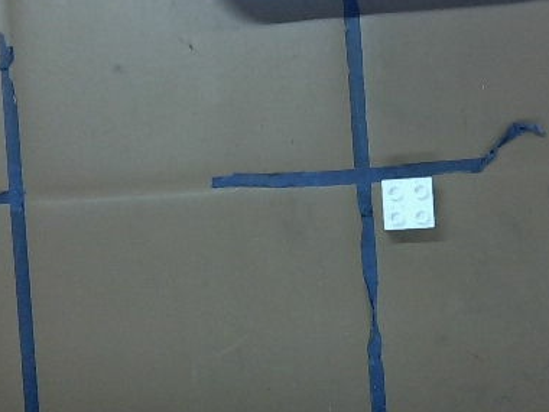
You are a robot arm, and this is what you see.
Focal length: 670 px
Say the depth of the spot at pixel <439, 354>. In millimeters, please.
~438 mm
the depth at the spot at pixel <211, 19>, in millimeters?
~460 mm
Give me the range from the camera to the spot at pixel <392, 289>. In millimeters, please.
~442 mm
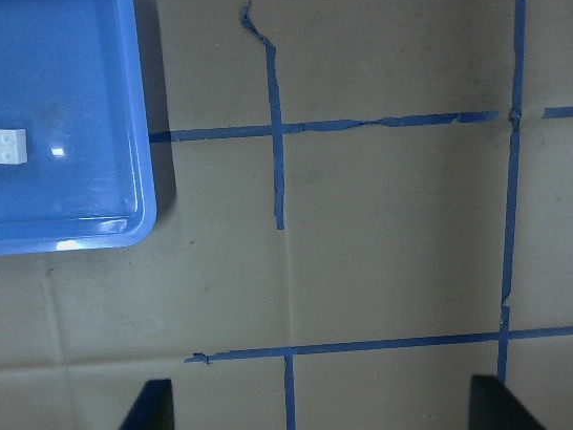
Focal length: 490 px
Say the depth of the spot at pixel <492, 283>. In millimeters, please.
~529 mm
the depth at the spot at pixel <210, 98>, in millimeters?
~471 mm
Give me the range from the camera to the spot at pixel <245, 149>. In millimeters, please.
~484 mm
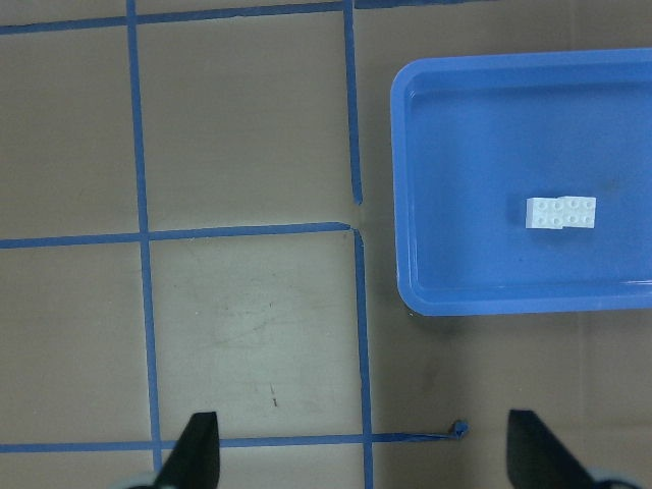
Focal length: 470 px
Say the depth of the spot at pixel <376, 464>. In millimeters, please.
~534 mm
the depth at the spot at pixel <37, 59>, in millimeters?
~534 mm
Give me the range from the camera to the spot at pixel <547, 79>. In millimeters, please.
~506 mm
